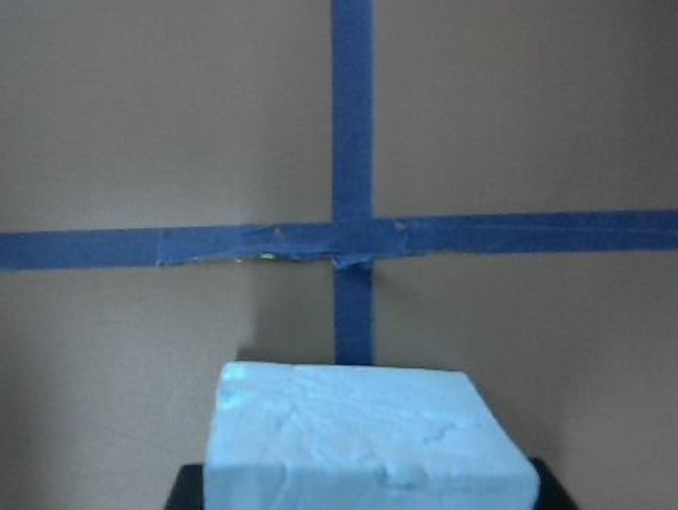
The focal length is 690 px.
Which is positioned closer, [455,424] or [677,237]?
[455,424]

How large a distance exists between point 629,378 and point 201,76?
0.428 feet

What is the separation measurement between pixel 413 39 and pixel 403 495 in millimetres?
104

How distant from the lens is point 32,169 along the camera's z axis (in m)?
0.173

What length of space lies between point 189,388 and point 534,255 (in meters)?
0.094

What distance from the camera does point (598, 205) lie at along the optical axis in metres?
0.170

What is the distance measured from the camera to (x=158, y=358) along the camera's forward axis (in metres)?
0.179

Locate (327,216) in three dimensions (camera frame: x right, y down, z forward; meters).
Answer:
(-0.003, -0.010, 0.172)

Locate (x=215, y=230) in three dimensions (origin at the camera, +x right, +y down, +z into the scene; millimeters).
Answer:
(-31, -6, 174)

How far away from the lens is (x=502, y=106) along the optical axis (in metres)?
0.168

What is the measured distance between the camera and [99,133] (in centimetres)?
17.1

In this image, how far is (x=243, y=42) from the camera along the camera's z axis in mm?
167

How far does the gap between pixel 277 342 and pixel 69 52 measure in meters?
0.090

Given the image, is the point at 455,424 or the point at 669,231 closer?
the point at 455,424

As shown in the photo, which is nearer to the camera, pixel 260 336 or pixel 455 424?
pixel 455 424

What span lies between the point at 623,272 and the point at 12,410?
16.2 cm

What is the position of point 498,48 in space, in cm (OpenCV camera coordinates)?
(3.8, -5.0, 16.6)

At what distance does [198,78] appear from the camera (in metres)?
0.169

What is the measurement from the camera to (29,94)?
17.0 centimetres

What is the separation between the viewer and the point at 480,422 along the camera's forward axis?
14.6 cm

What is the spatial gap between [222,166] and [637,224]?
0.103 meters
